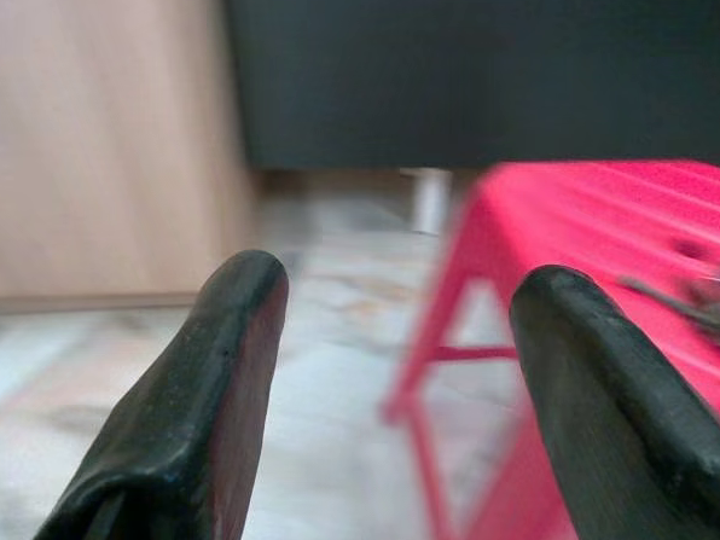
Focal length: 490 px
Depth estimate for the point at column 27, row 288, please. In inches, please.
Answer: 30.6
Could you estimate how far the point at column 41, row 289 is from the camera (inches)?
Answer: 30.7
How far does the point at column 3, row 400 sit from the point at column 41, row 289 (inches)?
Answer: 7.0
